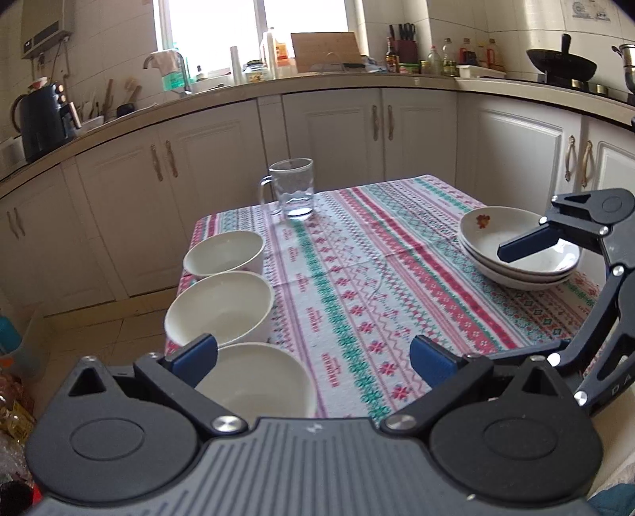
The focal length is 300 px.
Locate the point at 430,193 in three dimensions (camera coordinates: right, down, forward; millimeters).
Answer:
(246, -156, 579)

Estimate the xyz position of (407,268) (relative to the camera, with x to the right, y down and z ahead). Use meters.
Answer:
(0.121, 0.001, 0.373)

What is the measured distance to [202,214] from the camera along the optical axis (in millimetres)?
1068

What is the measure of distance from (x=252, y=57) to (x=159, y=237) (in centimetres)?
99.2

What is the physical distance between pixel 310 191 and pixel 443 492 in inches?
20.53

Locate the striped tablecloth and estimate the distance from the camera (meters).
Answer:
(357, 286), 0.355 meters

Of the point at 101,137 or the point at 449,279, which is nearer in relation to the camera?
the point at 449,279

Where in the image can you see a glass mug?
(294, 191)

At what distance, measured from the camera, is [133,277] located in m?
1.120

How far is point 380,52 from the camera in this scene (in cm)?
125.5

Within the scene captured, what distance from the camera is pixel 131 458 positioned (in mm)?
39

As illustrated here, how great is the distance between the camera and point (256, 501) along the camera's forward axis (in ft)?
0.114

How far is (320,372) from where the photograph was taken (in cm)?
25.9

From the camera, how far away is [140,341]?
107.7 cm

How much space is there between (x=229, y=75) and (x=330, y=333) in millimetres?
1426

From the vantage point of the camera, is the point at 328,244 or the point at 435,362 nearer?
the point at 435,362

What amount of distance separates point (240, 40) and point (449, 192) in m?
1.362

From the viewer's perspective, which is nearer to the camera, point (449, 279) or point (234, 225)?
point (449, 279)

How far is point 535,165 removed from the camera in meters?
0.739
